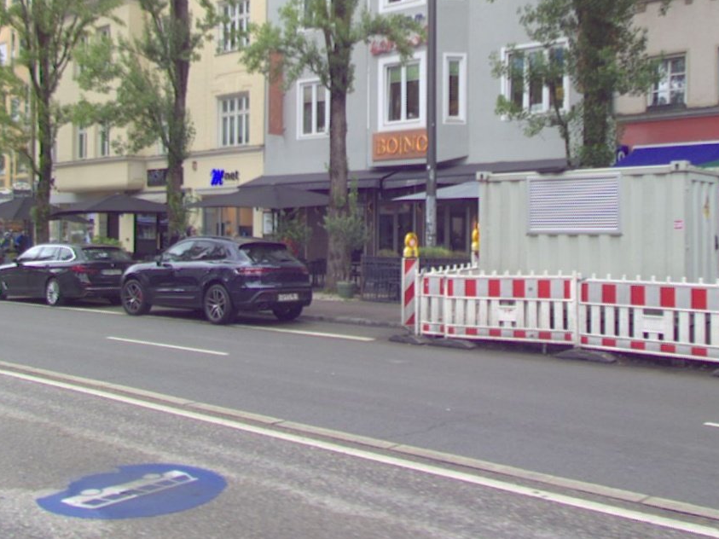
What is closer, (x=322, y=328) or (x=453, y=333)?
(x=453, y=333)

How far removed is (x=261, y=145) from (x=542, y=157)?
12.0 metres

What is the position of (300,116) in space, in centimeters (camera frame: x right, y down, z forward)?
(-215, -542, 3078)

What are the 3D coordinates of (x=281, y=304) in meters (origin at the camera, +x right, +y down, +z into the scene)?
(-1.43, 0.63, 15.80)

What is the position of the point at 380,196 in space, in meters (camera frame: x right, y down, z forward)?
(0.72, -2.38, 28.35)

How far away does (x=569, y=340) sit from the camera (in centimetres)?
1149

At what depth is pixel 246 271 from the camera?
15319 millimetres

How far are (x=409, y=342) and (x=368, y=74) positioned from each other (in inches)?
638

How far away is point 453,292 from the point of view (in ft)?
41.5

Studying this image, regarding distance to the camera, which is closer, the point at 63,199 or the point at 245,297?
the point at 245,297

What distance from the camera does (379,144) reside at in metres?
27.2

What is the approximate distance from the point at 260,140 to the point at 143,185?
25.2 feet

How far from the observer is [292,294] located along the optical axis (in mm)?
15769

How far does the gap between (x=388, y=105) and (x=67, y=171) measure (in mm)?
19009

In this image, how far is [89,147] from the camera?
1506 inches

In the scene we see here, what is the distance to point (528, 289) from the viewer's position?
1188 cm

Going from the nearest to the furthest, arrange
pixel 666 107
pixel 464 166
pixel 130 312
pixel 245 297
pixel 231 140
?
pixel 245 297 < pixel 130 312 < pixel 666 107 < pixel 464 166 < pixel 231 140

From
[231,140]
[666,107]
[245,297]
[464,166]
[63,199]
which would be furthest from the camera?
[63,199]

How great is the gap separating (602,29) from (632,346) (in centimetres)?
775

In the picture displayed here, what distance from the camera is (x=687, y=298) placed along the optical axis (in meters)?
10.4

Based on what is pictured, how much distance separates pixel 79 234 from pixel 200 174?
10.3m

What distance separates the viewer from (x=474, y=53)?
25.6m

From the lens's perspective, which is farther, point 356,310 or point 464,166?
point 464,166
